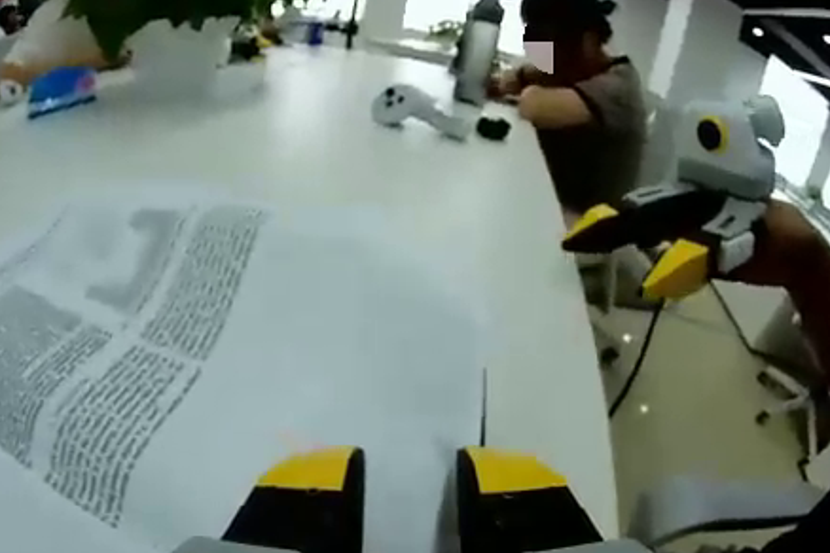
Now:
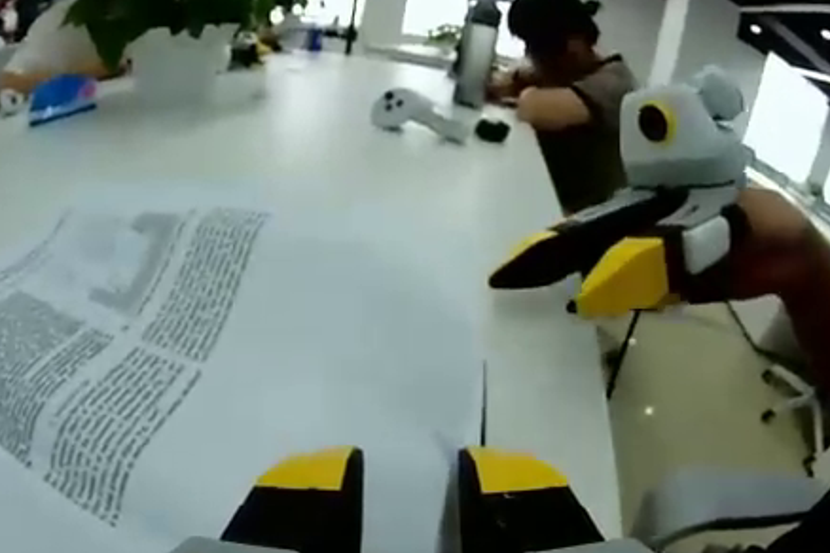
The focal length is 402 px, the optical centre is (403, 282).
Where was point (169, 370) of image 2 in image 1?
[169, 368]
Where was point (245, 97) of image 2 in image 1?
[245, 91]
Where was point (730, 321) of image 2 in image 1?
[726, 321]
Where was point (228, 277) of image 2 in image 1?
[229, 275]
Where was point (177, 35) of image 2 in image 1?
[178, 27]
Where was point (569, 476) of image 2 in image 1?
[568, 476]
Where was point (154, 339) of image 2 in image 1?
[154, 338]
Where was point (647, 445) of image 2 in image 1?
[642, 445]
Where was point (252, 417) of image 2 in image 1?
[253, 417]
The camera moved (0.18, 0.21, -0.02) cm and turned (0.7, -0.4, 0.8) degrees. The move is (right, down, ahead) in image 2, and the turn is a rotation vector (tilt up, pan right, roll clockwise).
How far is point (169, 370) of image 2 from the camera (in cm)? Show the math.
Match in image 1: (169, 368)
Lens distortion: too large to triangulate
Depth by eye ≈ 13.5 cm
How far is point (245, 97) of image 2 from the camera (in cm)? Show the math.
Match in image 1: (245, 91)
Lens distortion: too large to triangulate
Depth by eye ≈ 57.6 cm
